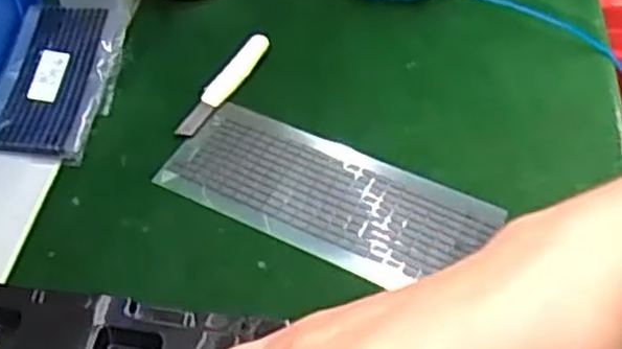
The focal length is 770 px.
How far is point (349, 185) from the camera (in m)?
0.393
